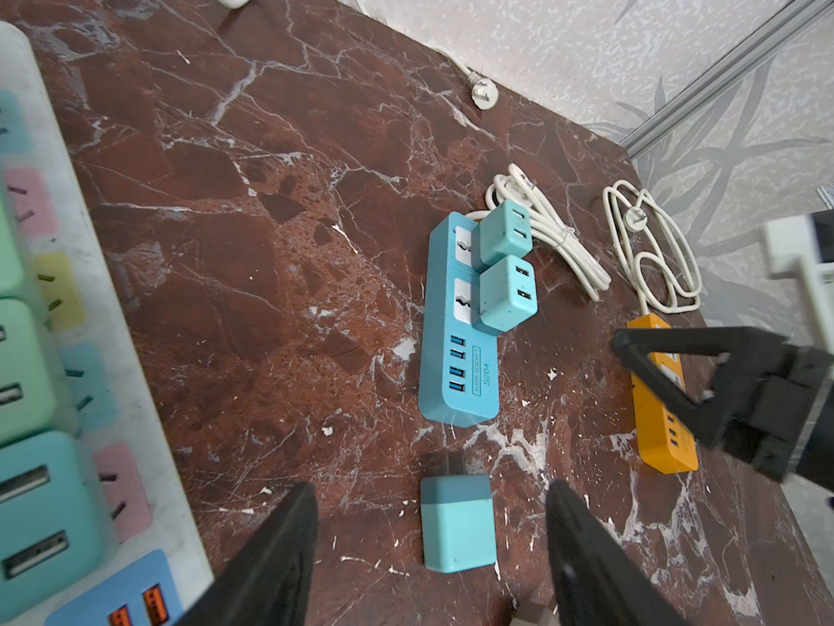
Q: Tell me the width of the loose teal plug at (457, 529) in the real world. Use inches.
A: Just about 1.8 in.
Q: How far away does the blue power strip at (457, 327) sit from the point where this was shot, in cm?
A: I'd say 27.8 cm.
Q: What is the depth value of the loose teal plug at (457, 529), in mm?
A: 222 mm, roughly.
